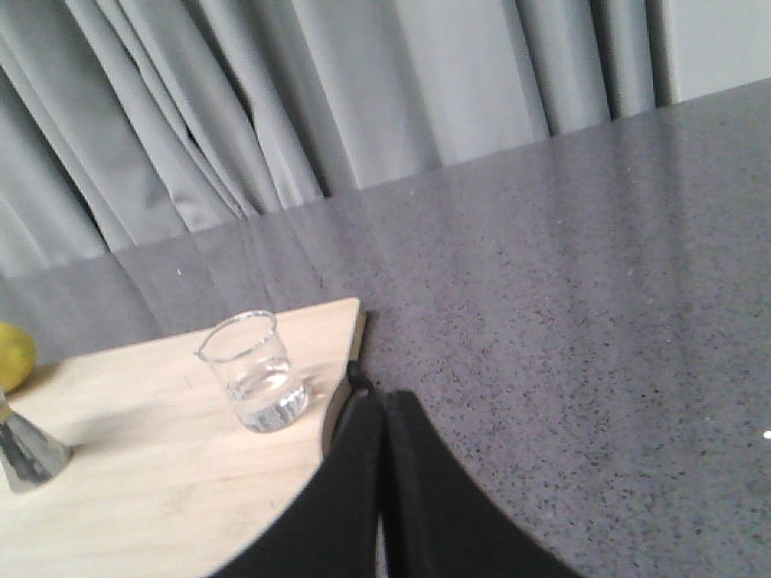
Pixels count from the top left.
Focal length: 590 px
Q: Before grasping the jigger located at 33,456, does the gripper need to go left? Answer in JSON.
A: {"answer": true}
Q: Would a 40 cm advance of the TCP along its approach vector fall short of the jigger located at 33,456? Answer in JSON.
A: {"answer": false}
